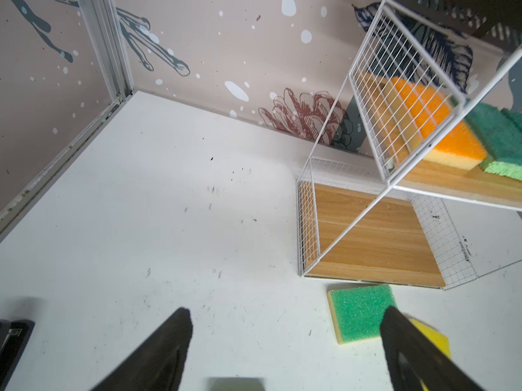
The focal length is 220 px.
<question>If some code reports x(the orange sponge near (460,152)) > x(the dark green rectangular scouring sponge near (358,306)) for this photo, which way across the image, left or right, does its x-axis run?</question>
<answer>Right</answer>
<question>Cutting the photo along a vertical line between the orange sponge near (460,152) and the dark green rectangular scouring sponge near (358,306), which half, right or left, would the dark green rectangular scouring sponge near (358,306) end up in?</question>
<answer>Left</answer>
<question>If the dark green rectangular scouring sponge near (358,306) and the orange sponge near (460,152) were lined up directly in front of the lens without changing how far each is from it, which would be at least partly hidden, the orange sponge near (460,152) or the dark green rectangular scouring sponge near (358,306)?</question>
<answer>The dark green rectangular scouring sponge</answer>
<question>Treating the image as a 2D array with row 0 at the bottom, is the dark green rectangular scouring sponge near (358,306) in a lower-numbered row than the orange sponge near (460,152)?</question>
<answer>Yes</answer>
